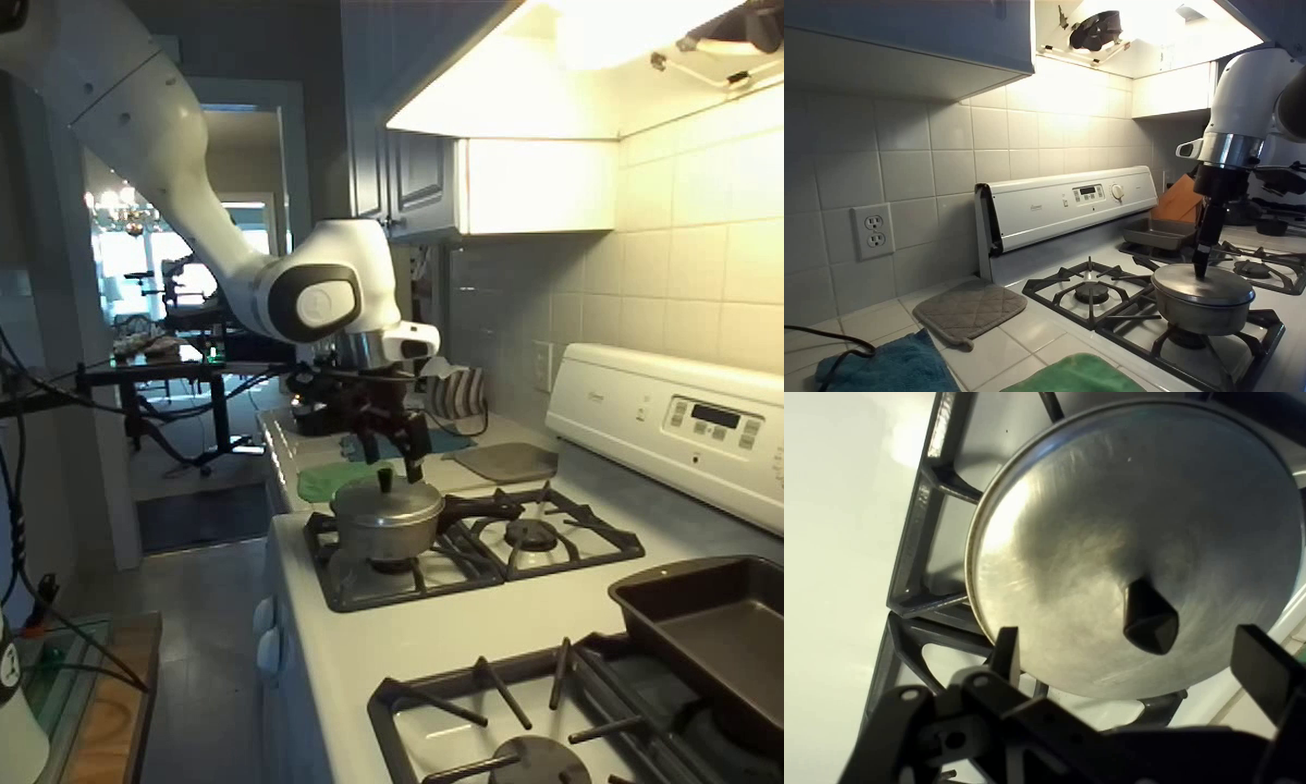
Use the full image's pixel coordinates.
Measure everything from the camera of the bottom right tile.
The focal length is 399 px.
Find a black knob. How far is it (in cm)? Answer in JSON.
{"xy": [1152, 614], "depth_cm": 15.5}
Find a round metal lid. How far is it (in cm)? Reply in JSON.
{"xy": [1084, 528], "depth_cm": 17.1}
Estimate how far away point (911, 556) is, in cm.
28.1
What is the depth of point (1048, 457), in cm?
15.8
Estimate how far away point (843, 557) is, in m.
0.286
